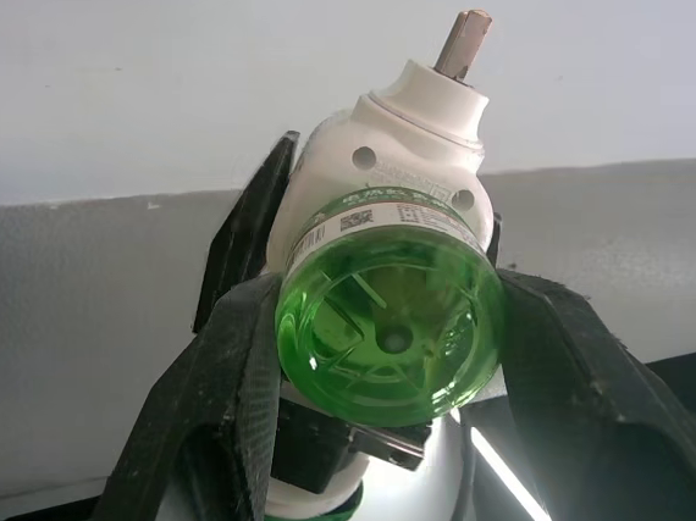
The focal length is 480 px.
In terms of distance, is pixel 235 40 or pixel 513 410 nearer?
pixel 513 410

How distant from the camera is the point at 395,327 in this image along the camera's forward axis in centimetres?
9.1

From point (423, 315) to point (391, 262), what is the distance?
0.013 meters

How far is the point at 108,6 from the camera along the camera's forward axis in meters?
0.287

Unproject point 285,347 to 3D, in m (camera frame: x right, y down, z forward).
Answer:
(-0.012, 0.016, 0.090)

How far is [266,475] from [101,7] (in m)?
0.310

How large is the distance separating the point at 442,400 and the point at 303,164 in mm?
59

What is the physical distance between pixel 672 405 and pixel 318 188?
0.074 m

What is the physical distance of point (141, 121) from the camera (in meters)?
0.447

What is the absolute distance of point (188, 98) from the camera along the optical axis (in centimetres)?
41.9

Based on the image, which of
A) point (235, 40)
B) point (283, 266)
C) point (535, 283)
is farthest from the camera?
point (235, 40)

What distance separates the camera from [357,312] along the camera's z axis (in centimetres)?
9.1

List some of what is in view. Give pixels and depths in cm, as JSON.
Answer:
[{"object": "liquid bottle", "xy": [387, 331], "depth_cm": 9.2}, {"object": "mosquito repellent heater", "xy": [403, 160], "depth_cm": 10.6}]

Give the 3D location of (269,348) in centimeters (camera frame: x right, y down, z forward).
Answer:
(-1.4, 1.6, 8.7)

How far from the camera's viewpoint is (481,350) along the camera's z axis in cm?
9.0

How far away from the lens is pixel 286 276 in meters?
0.097

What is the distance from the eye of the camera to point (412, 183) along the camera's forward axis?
10.5 centimetres

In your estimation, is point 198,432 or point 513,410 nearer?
point 198,432
